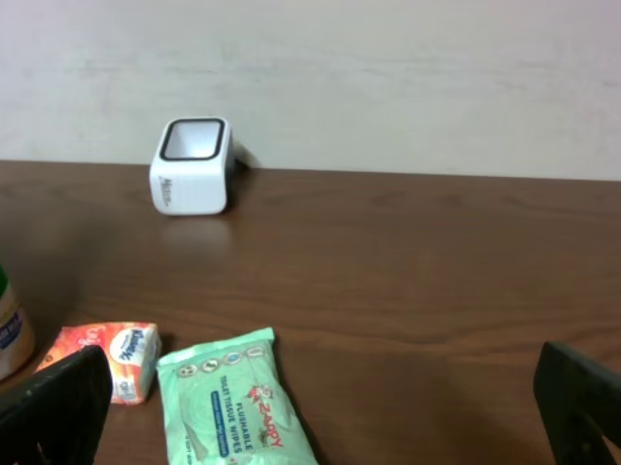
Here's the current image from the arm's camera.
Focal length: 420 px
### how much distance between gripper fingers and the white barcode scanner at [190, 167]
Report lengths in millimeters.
422

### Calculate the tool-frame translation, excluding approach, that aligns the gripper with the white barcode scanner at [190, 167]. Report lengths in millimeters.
148 left and 61 down

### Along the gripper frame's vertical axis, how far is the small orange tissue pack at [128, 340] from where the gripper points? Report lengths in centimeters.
11.7 down

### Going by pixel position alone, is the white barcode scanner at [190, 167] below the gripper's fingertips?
no

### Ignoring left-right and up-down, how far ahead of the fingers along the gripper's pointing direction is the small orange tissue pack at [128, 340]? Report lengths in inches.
6.2

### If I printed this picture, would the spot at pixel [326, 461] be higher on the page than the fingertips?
no

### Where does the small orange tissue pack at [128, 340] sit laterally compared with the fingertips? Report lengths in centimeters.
13.1 left

